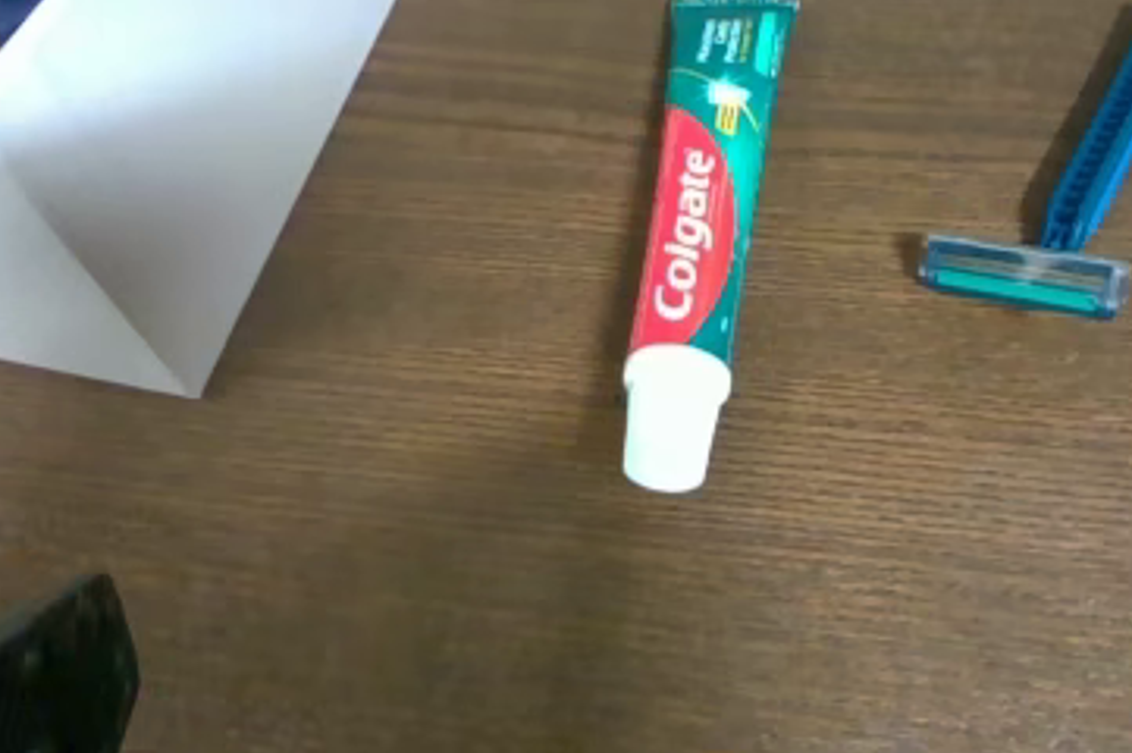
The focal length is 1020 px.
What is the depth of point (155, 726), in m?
0.182
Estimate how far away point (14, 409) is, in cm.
22.0
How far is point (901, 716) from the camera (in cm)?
17.9
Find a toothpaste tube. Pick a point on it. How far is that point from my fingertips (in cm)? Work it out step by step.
Where the fingertips would meet: at (615, 630), depth ≈ 9.5 cm
Toothpaste tube: at (729, 26), depth ≈ 25.9 cm
Forward = object depth − fingertip depth = 25.9 − 9.5 = 16.4 cm
Right of the fingertips ≈ 2.8 cm
Down from the fingertips ≈ -9.3 cm
Total distance = √(forward² + right² + down²) = √(16.4² + 2.8² + (-9.3)²) = 19.1 cm
